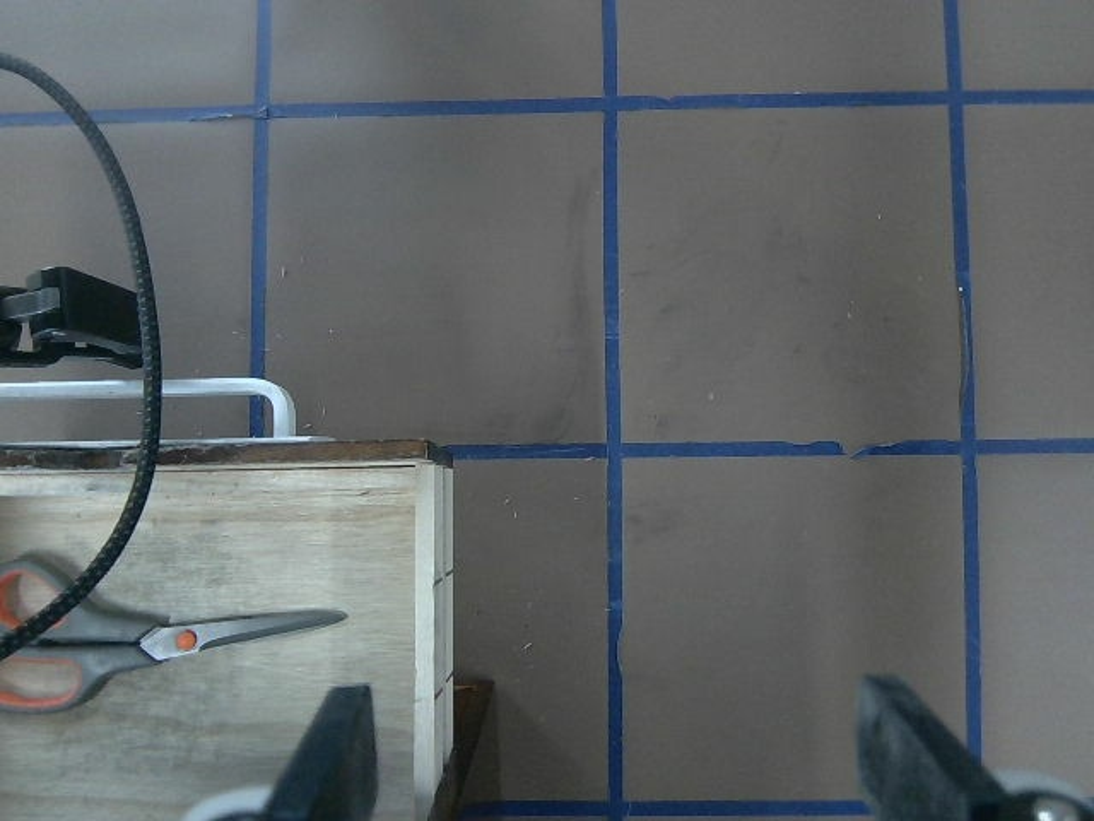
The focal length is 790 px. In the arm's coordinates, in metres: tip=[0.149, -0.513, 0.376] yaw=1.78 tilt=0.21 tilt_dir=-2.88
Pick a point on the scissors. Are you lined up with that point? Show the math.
Scissors: pixel (96, 642)
Going straight down, the gripper lands at: (582, 556)
Error right in the image ≈ -0.254 m
Error up in the image ≈ -0.029 m
Image right, in the arm's axes = (cos(yaw), sin(yaw)) = (cos(1.78), sin(1.78)) = (-0.208, 0.978)
Image up, in the arm's axes = (-sin(yaw), cos(yaw)) = (-0.978, -0.208)
Move = error right · image right + error up · image up = -0.254 · (-0.208, 0.978) + (-0.029) · (-0.978, -0.208) = (0.081, -0.242) m
Goal = tip + move = (0.149, -0.513) + (0.081, -0.242) = (0.230, -0.755) m
Length of the move = √(0.081² + (-0.242)²) = 0.255 m
Lined up (within 0.02 m)? 0.255 ≥ 0.02, so no
